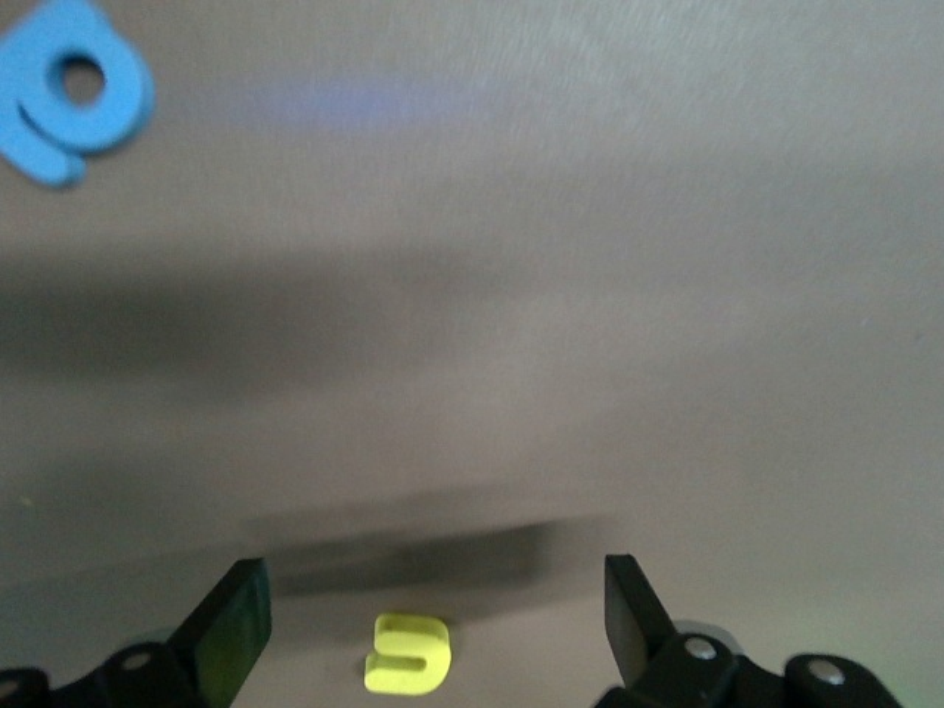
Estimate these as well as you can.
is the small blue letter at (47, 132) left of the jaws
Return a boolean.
True
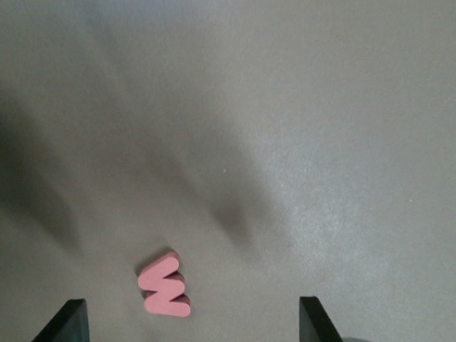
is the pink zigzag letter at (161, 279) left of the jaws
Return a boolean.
True
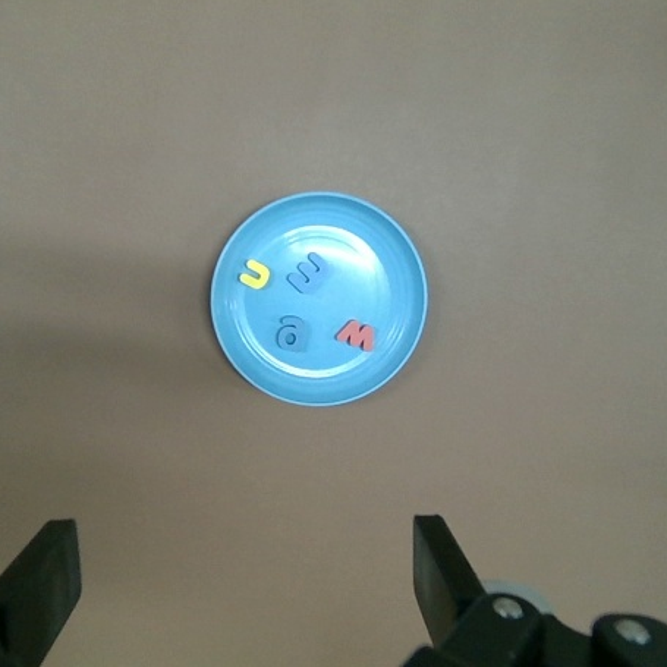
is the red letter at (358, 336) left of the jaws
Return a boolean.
False
